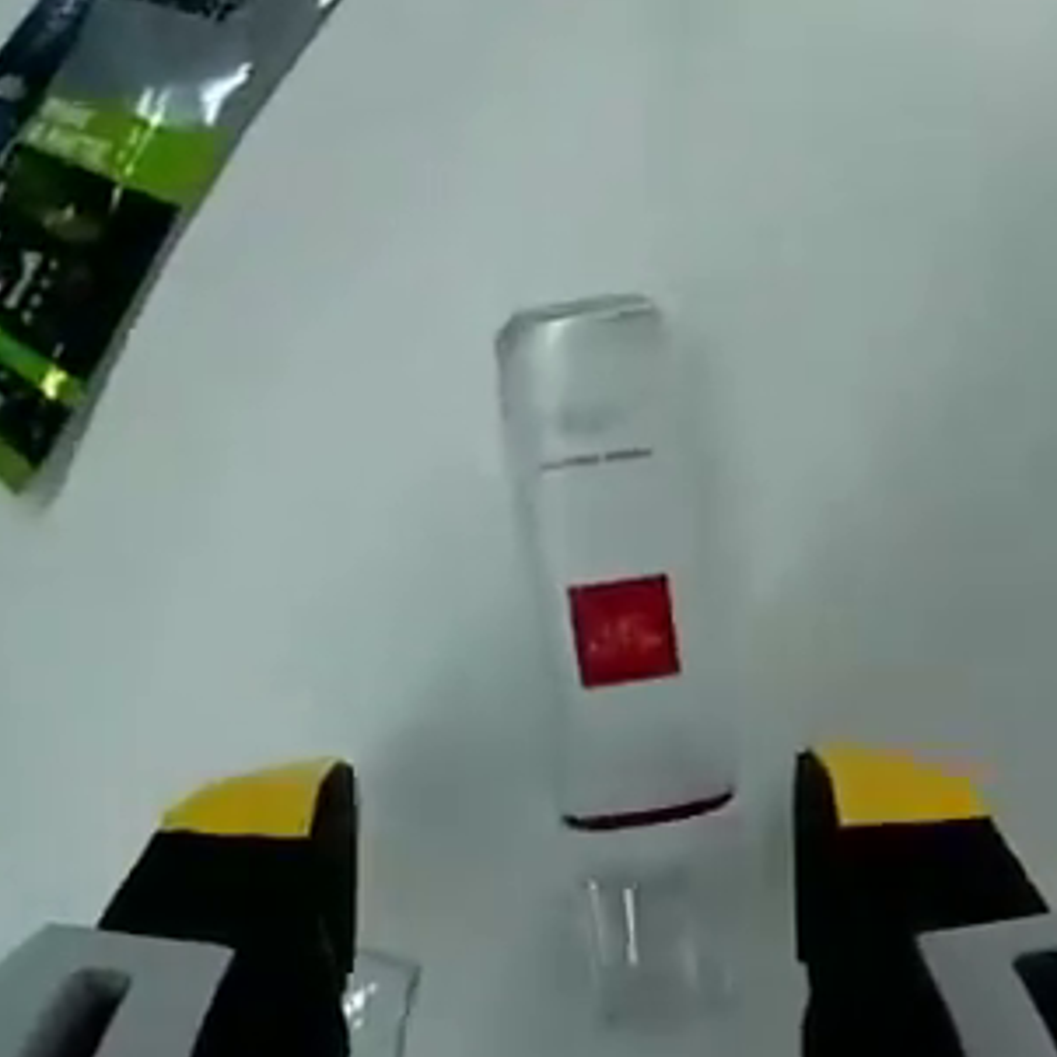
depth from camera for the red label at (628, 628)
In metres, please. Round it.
0.10m

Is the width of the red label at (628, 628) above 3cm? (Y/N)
N

